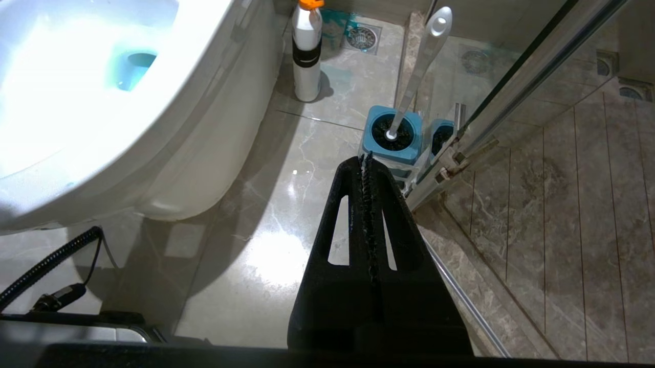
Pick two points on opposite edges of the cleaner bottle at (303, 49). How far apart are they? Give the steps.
True size: about 5.5 cm
Endpoints: (293, 49), (320, 51)
Size in pixels = sqrt((320 - 293)^2 + (51 - 49)^2) = 27 px
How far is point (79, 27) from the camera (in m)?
0.505
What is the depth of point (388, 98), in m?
0.842
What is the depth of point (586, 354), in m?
0.620
